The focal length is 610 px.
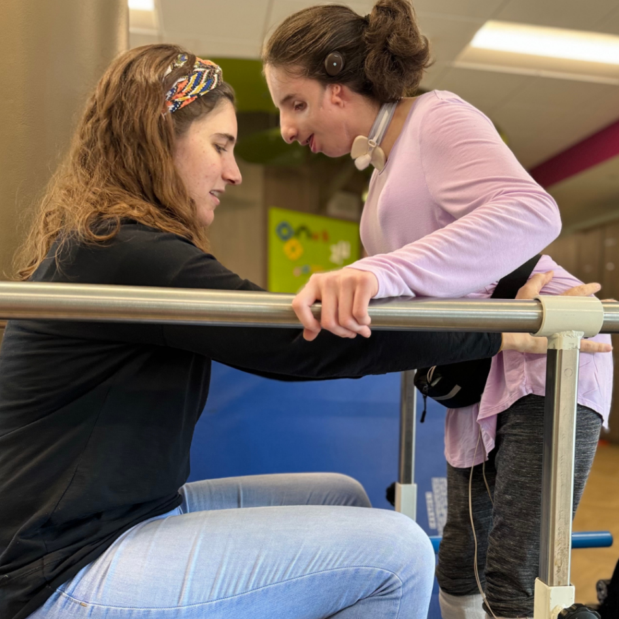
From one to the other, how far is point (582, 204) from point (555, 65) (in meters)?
3.50

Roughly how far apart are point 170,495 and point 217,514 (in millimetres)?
95

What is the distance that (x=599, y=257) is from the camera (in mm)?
6865

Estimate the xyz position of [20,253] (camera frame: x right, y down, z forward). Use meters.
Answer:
(-0.55, -0.11, 1.15)

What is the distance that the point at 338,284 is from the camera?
64 cm

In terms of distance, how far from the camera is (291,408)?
6.25 ft

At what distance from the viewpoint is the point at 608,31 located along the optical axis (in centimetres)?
384

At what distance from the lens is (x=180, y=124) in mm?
929

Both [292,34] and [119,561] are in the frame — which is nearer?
[119,561]

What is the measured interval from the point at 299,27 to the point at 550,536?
33.5 inches

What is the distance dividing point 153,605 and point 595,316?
23.3 inches

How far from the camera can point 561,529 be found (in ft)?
2.25

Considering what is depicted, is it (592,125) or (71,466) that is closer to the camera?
(71,466)

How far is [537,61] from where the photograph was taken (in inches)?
169

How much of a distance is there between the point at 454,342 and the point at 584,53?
13.8ft

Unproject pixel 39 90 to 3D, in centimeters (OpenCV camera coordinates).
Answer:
(-52, -43, 119)

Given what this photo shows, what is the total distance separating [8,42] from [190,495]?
91cm

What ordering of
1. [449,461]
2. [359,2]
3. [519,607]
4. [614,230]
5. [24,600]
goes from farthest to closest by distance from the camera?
[614,230] > [359,2] > [449,461] > [519,607] > [24,600]

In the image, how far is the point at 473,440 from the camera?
106 cm

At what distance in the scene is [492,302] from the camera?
0.66 metres

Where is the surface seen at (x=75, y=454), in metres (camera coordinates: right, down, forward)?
(-0.28, 0.17, 0.73)

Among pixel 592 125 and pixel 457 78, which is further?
pixel 592 125

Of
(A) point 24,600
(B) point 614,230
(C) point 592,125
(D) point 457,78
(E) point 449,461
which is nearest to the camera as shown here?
(A) point 24,600
